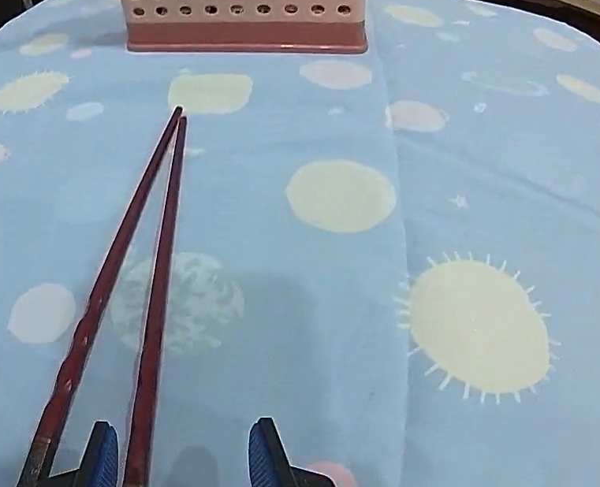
(1) Where along the depth axis is point (52,421), counting from the camera? In mm, please. Just the number.
Solution: 142
(2) Looking at this photo, what's the depth of the blue patterned tablecloth near (480,198)? In mm, please. Just the number.
Solution: 234
(3) What's the distance between point (52,421) and the blue patterned tablecloth near (480,198)? In mm, please. Just the number.
Solution: 214
(4) In this picture, how far from the camera is point (48,462)? In mm, please. Just the number.
Solution: 132
(5) Point (106,64) vs point (371,363), which is nearer the lens?
Solution: point (371,363)
(6) What is the true 3D distance from point (54,59) to point (371,363)? In mm, please. Just the number.
Solution: 341
(7) Which is further into the scene, point (154,115) or point (54,59)?
Solution: point (54,59)
(8) Range to point (519,137)? In mm, please. Just the number.
Solution: 277
